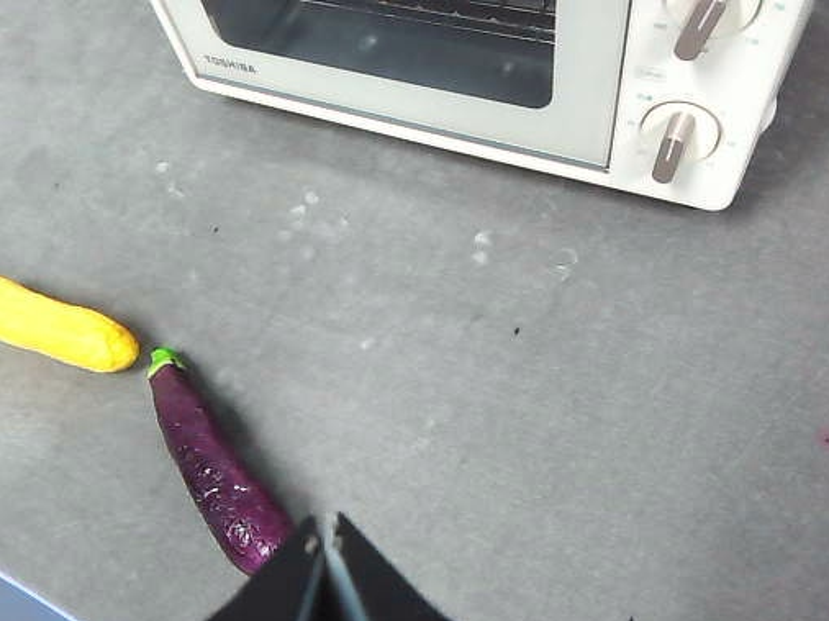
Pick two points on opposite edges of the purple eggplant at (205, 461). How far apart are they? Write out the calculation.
True size ≈ 3.1 cm
Endpoints: (181, 478), (230, 444)
Size in the image = √((230 − 181)² + (478 − 444)²) = 60 px
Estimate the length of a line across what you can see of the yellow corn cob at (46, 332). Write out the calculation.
True size ≈ 3.5 cm
Endpoints: (39, 353), (58, 301)
Size in the image = √((58 − 39)² + (353 − 301)²) = 55 px
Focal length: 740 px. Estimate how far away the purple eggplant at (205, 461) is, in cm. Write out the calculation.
Depth = focal length × true size / size in the image = 740 × 3.1 / 60 = 38.2 cm
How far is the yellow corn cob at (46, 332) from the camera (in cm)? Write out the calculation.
Depth = focal length × true size / size in the image = 740 × 3.5 / 55 = 47.1 cm
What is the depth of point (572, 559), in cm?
36.2
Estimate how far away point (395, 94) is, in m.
0.439
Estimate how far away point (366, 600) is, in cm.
9.7
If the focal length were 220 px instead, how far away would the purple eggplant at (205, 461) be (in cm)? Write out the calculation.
Depth = focal length × true size / size in the image = 220 × 3.1 / 60 = 11.4 cm
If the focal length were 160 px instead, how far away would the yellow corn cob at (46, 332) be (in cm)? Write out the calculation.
Depth = focal length × true size / size in the image = 160 × 3.5 / 55 = 10.2 cm
